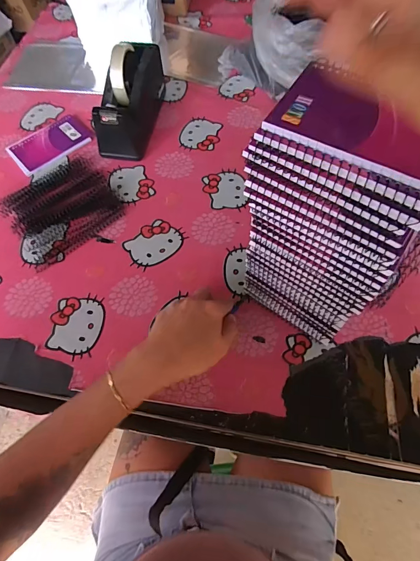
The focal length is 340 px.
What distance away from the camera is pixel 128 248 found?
519mm

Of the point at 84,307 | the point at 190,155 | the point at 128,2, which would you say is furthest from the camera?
the point at 128,2

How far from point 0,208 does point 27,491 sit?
0.446 meters

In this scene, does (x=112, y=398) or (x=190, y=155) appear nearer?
(x=112, y=398)

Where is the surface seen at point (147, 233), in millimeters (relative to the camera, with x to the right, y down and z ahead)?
(-98, -74, 532)

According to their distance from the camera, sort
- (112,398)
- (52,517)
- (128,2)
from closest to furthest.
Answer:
1. (112,398)
2. (128,2)
3. (52,517)

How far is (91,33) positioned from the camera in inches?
28.75

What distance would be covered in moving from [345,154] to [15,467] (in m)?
0.361

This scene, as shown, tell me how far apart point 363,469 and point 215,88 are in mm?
704

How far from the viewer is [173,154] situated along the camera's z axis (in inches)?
24.07

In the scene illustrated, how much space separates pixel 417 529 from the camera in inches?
42.23

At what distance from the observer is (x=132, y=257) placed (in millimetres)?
512

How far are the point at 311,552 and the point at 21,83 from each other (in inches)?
40.51

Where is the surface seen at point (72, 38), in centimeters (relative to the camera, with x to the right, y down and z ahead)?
(-33.3, -58.5, 81.9)

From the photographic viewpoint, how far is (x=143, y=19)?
708 mm

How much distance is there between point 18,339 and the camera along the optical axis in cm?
45.4

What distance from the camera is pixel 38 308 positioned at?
476mm

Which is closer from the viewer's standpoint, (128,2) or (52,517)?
(128,2)

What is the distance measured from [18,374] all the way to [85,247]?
0.199 meters

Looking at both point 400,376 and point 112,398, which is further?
point 400,376

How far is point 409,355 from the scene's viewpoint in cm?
43.5

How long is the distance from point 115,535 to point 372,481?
97.4 cm

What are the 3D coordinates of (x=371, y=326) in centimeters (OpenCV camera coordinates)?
(21.6, 6.1, 45.2)
